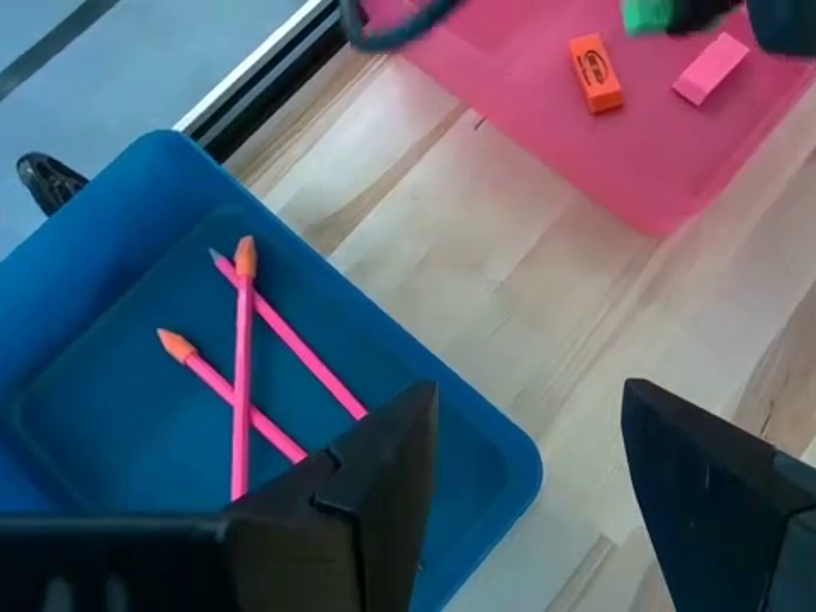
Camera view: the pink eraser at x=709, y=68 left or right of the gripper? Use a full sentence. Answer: Measured against the claw, the pink eraser at x=709, y=68 lies right.
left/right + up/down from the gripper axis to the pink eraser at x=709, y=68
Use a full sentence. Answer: Aligning the claw with the pink eraser at x=709, y=68 in gripper coordinates takes 4.9 in right and 3.2 in up.
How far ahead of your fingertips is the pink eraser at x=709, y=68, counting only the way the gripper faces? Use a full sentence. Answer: The axial distance from the jaws to the pink eraser at x=709, y=68 is 10.7 in.
